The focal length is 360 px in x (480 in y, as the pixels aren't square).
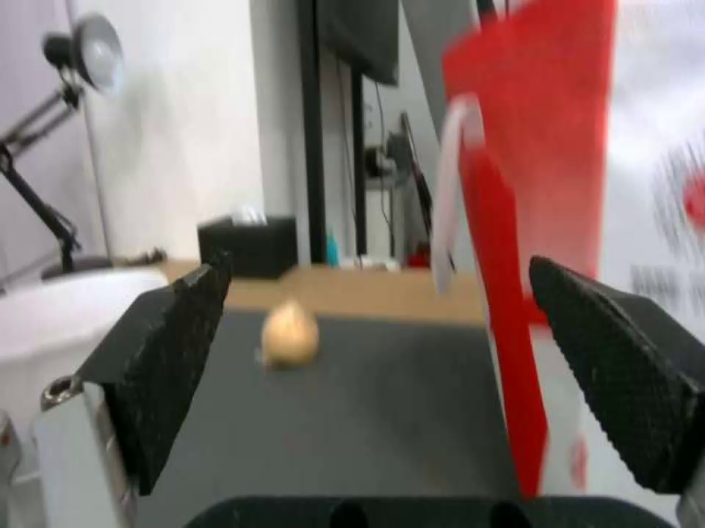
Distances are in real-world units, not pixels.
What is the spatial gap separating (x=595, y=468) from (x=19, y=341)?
25.22 inches

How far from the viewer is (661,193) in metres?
0.20

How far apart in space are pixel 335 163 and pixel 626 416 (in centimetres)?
143.7

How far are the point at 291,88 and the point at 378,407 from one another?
839 mm

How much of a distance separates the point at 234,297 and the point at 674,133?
70.2 centimetres

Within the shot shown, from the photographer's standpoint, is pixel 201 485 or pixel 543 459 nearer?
pixel 543 459

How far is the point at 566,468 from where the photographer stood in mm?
233

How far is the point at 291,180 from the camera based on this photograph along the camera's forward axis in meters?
1.07

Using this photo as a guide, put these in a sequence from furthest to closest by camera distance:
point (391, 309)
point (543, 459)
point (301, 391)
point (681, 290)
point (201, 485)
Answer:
point (391, 309), point (301, 391), point (201, 485), point (543, 459), point (681, 290)

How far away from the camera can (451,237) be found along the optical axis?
313mm

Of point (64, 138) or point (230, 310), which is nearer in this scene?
point (230, 310)

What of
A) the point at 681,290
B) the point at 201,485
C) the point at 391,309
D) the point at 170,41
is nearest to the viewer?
the point at 681,290

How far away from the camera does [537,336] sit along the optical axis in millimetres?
241

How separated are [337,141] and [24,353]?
123.9 centimetres

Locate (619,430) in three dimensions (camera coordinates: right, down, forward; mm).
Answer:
(63, 30, 85)

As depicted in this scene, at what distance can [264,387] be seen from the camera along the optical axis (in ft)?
1.54

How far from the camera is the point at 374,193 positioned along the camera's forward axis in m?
2.01

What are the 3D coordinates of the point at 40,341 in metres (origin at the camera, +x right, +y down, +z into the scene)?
(-0.430, 0.083, 0.487)

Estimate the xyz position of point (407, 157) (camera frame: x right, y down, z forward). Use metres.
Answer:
(0.430, -0.628, 2.886)

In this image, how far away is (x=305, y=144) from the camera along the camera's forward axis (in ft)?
3.31

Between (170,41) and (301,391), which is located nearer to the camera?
(301,391)

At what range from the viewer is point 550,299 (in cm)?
11.4

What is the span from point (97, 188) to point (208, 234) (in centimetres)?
47.3
